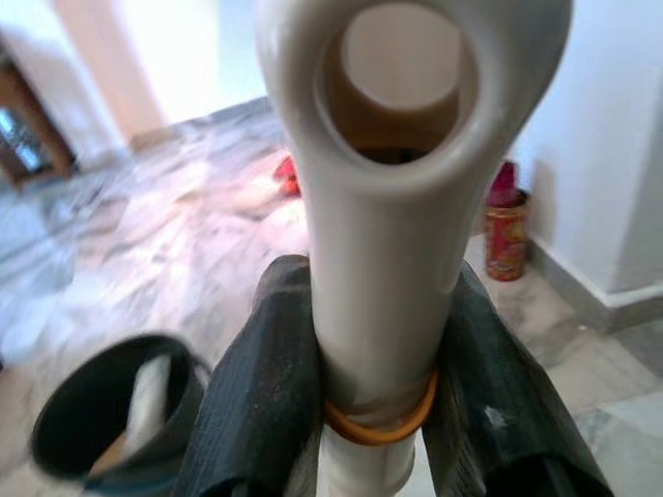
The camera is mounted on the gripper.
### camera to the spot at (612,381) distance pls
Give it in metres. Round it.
0.81 metres

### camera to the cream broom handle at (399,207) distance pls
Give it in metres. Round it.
0.05 metres

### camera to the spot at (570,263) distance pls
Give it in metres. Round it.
0.92 metres

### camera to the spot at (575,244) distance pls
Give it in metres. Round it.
0.89 metres

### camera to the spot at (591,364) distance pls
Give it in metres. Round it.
0.84 metres

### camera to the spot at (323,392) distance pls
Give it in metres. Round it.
0.07 metres

